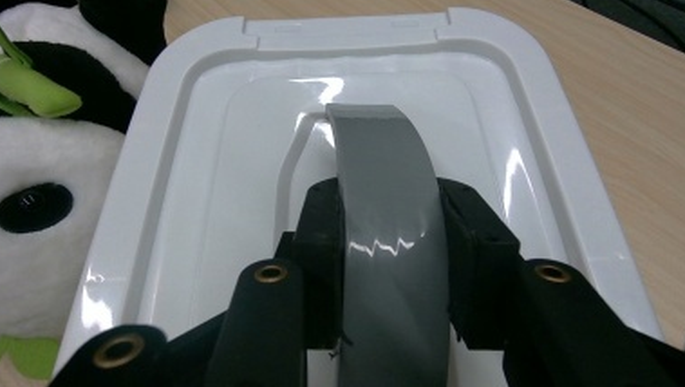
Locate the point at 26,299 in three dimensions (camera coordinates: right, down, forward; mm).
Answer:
(-145, 48, 184)

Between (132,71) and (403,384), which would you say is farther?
(132,71)

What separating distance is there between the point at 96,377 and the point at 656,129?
14.93 inches

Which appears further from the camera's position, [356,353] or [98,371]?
[356,353]

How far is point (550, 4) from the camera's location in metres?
0.37

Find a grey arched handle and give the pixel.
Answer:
[378,174]

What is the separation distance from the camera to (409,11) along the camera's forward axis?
1.232 feet

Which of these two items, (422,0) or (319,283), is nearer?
(319,283)

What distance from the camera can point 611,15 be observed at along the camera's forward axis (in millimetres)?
1232

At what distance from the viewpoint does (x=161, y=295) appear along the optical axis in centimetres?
14.2

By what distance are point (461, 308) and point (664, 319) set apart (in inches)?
9.31

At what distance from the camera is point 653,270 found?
24.8 centimetres

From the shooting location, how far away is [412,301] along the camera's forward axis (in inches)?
3.29

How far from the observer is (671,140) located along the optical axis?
0.29 meters

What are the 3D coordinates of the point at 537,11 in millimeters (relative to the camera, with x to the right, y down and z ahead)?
(187, -174, 365)

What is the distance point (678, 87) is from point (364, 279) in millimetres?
377

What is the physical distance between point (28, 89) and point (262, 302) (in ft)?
0.65

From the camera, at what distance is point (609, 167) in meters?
0.28
